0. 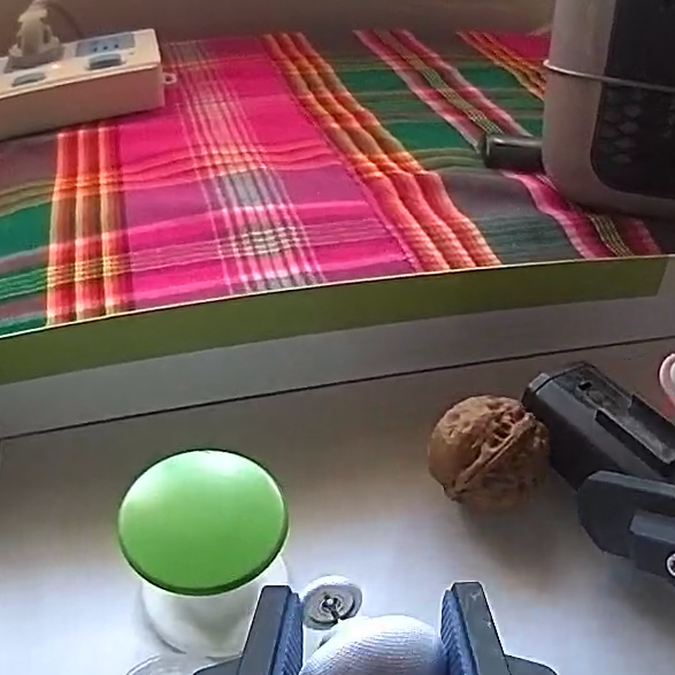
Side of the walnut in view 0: right.
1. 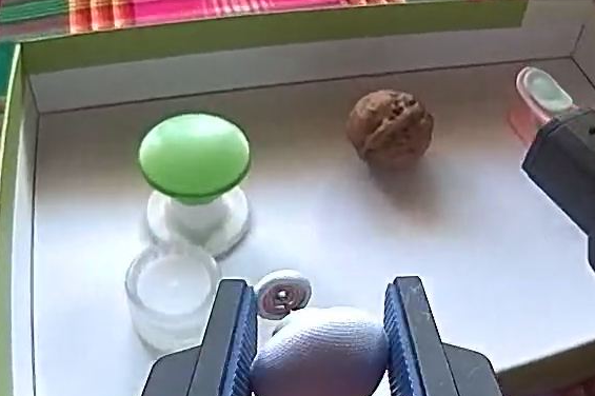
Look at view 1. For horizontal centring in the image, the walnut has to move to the left.
